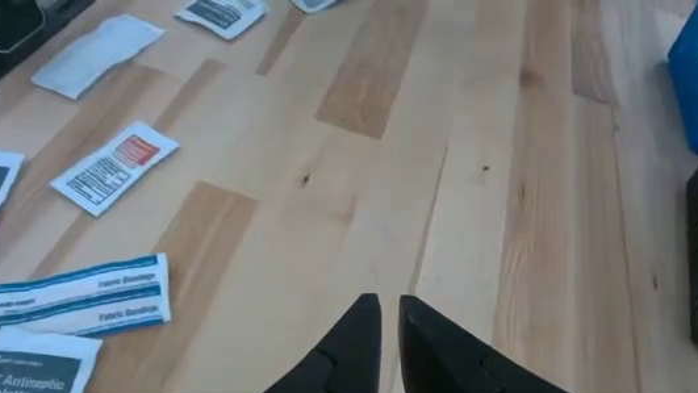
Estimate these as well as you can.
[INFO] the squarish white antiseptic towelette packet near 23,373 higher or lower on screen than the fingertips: lower
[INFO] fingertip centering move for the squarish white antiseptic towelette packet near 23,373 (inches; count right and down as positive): -6, 2
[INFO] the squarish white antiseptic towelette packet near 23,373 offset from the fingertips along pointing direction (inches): 2
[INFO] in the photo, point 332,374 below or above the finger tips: below
